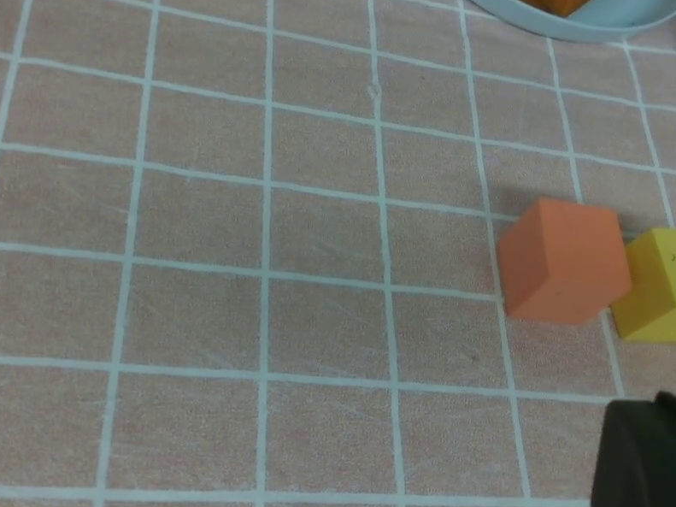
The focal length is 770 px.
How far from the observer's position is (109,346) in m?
0.27

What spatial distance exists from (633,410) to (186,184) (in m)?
0.24

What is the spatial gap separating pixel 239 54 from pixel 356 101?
0.189 feet

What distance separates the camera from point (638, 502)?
9.3 cm

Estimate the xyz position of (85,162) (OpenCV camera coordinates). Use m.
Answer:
(-0.098, -0.036, 0.304)

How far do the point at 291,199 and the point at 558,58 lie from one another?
18.0 centimetres

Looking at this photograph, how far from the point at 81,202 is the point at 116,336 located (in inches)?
2.22

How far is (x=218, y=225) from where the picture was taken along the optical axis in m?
0.31

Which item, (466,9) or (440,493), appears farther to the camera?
(466,9)

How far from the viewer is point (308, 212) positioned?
331 millimetres

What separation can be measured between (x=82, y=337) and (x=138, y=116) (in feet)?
0.34

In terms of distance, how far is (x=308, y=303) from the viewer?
30.8cm

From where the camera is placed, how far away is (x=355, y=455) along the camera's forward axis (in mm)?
283

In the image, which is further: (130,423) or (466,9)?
(466,9)

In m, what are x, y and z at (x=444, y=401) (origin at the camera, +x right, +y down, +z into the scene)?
(0.043, 0.060, 0.308)

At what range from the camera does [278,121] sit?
34.3 centimetres

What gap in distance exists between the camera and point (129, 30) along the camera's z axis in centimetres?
34.4

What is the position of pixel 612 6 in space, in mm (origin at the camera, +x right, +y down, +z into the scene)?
(150, -136, 424)

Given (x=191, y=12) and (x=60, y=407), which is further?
(x=191, y=12)

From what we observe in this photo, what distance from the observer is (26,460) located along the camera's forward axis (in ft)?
0.79

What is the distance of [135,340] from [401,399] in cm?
10.4
